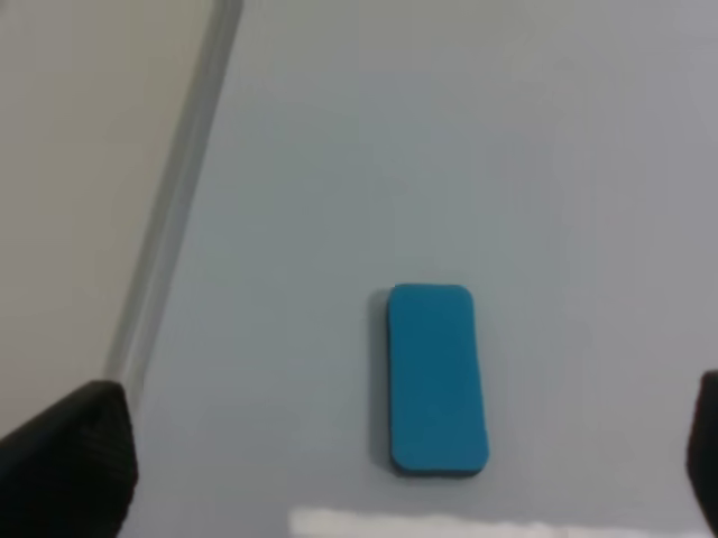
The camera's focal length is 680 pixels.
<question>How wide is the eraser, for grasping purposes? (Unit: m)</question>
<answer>roughly 0.047m</answer>
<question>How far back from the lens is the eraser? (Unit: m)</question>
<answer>roughly 0.342m</answer>
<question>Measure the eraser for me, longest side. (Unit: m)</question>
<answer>roughly 0.102m</answer>
